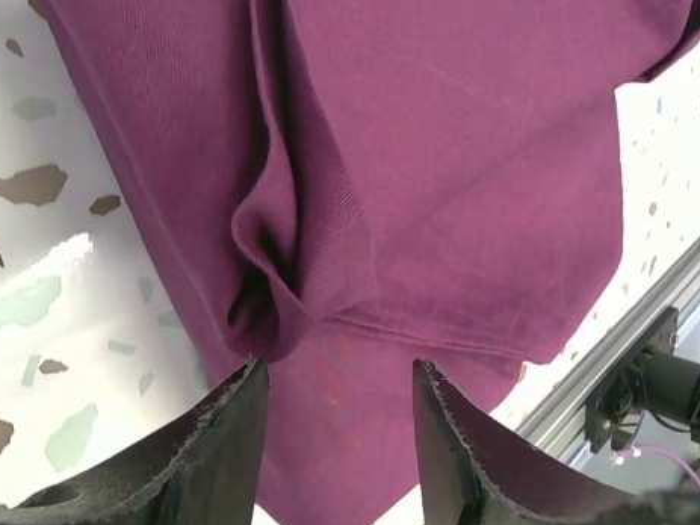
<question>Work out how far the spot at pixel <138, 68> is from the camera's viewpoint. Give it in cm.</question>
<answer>It's 14.6 cm away.</answer>
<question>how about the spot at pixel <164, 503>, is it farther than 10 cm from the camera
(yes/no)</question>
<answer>No</answer>
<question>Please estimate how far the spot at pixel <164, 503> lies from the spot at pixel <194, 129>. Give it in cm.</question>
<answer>I'd say 10.7 cm.</answer>
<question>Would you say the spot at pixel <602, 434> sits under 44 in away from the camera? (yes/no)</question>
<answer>Yes</answer>
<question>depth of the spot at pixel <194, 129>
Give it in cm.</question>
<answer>Close to 15.5 cm.</answer>
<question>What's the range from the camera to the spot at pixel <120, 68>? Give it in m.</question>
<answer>Approximately 0.146 m.</answer>
